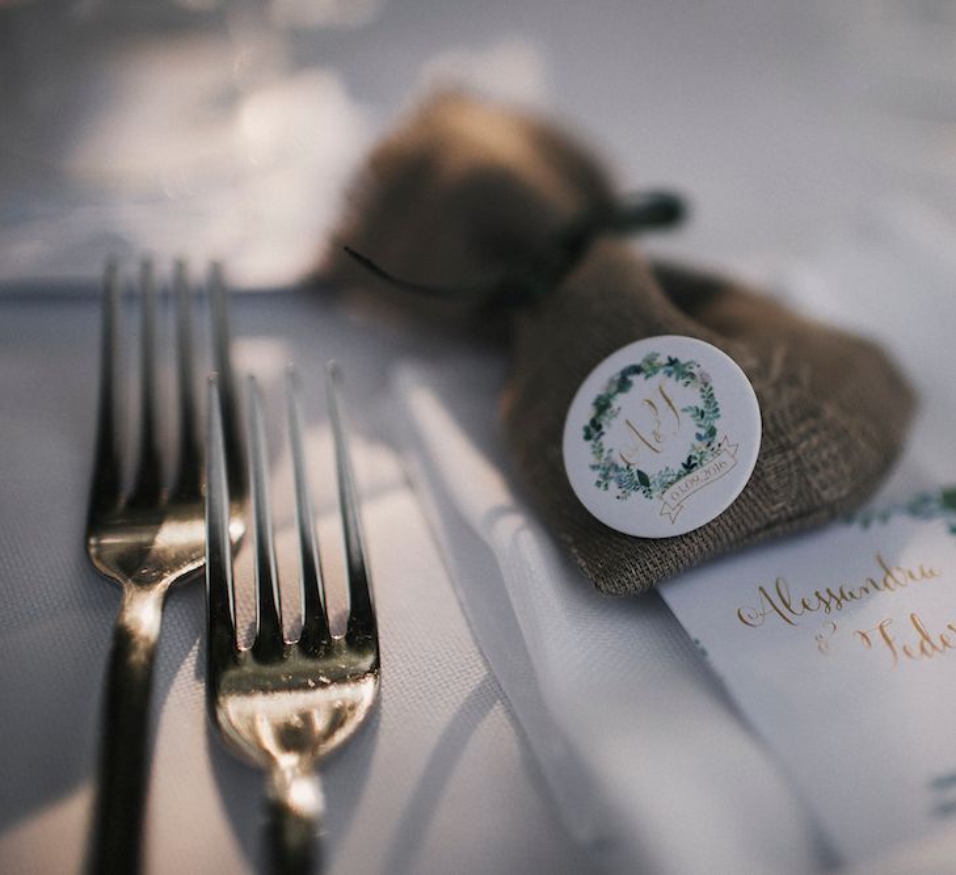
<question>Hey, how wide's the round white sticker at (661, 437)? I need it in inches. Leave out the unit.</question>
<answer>1.4</answer>
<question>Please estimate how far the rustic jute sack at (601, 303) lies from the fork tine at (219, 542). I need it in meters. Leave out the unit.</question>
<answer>0.084</answer>
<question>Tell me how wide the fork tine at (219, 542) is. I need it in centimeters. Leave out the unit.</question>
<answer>0.3</answer>
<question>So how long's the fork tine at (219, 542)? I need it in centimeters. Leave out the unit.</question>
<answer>4.9</answer>
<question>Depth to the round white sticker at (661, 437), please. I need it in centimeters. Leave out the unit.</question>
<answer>19.9</answer>
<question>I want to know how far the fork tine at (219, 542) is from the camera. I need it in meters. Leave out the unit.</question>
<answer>0.198</answer>
